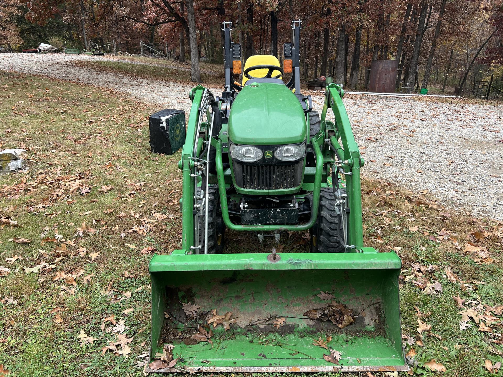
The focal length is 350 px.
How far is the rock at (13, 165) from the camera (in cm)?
630.1
